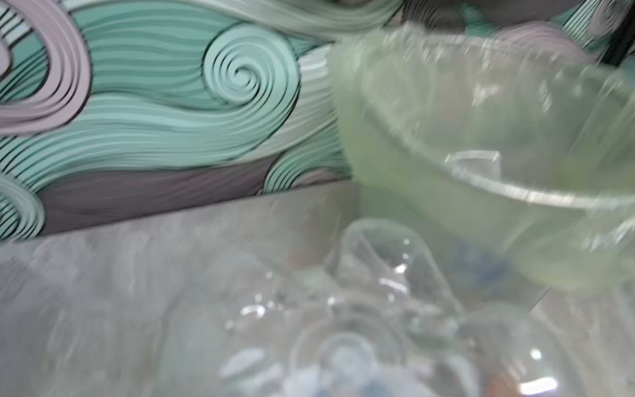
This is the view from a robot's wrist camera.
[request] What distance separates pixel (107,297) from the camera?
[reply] approximately 18.0 in
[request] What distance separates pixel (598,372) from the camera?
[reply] approximately 15.5 in
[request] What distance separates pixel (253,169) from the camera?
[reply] approximately 23.8 in
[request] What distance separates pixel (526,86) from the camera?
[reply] approximately 15.0 in
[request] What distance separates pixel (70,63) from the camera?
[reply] approximately 17.8 in
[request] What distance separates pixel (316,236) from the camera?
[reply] approximately 21.0 in
